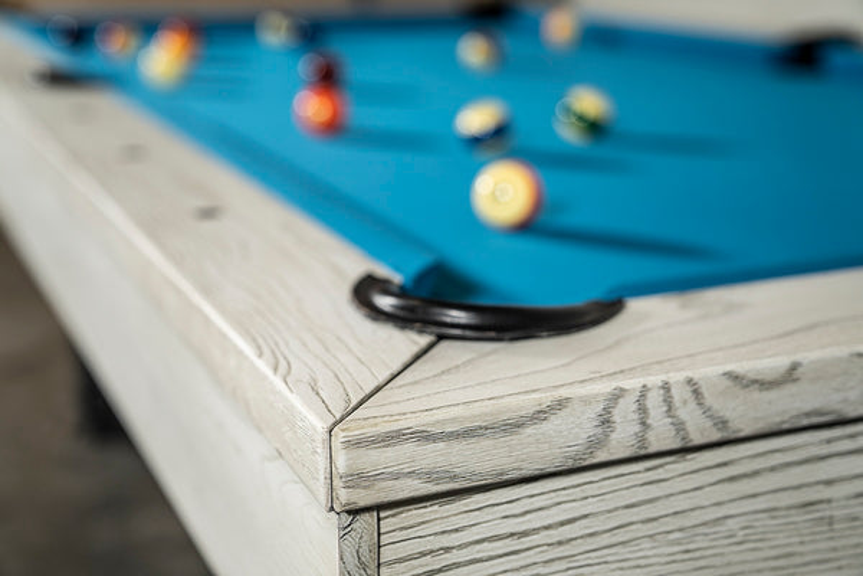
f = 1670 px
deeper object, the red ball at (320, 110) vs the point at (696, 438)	The red ball at (320, 110).
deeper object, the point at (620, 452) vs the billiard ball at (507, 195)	The billiard ball at (507, 195).
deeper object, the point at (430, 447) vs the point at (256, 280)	The point at (256, 280).
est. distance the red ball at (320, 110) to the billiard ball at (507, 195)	418 mm.
